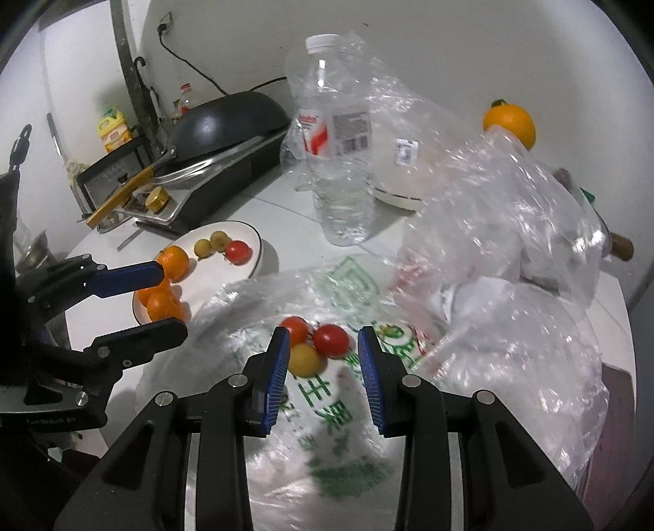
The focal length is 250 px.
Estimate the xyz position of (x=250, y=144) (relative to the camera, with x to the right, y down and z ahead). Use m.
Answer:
(-0.134, -0.224, 0.408)

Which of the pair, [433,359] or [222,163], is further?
[222,163]

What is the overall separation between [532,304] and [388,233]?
200mm

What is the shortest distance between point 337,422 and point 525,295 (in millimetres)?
148

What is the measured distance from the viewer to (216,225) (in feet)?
1.038

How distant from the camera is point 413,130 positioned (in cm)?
26.1

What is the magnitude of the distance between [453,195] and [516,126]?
27.6cm

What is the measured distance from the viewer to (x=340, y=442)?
14.1 centimetres

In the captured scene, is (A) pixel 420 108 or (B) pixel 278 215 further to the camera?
(B) pixel 278 215

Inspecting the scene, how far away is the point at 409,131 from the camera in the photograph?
0.264m

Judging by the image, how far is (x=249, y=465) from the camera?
132 millimetres

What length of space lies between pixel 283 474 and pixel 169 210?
34.6 centimetres

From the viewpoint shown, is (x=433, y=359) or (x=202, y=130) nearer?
(x=433, y=359)

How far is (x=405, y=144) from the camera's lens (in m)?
0.272

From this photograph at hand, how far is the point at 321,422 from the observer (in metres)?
0.154

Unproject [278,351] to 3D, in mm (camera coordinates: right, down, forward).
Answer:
(-19, 35, 97)

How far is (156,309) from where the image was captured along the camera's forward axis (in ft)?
0.674
